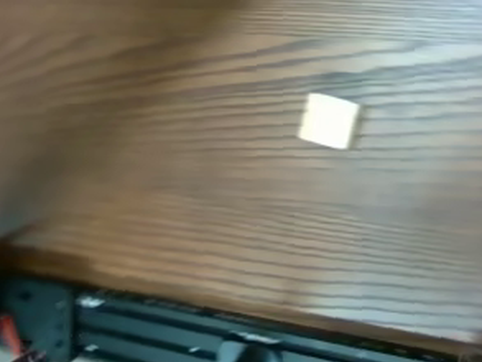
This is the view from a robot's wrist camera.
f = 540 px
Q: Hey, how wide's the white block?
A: I'd put it at 0.034 metres.
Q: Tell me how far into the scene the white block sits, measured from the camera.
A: Looks like 0.339 metres.
